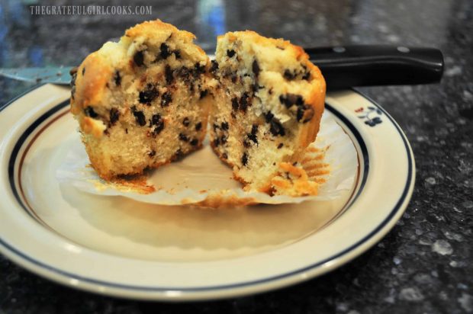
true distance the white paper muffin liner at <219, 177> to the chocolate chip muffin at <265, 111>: 4.1 centimeters
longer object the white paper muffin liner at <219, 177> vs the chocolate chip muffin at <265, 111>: the white paper muffin liner
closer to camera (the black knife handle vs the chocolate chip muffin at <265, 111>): the chocolate chip muffin
